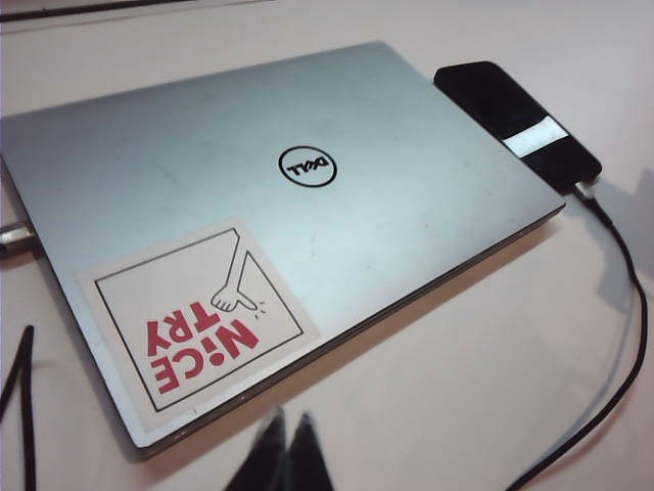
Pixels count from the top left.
**Question:** With 0.54 m more along my pointing direction, would I still be short of the black phone at (516,123)? (Y/N)
**Answer:** N

**Question:** How far left or right of the fingertips is the black phone at (516,123) in m? Leave out the unit. Count right as positive.
**Answer:** 0.167

**Question:** Left or right of the gripper: the red-lettered sticker at (199,318)?
**Answer:** left

**Question:** How far does the hand have to reach forward to get level with the red-lettered sticker at (199,318) in m? Leave out the unit.
**Answer:** 0.120

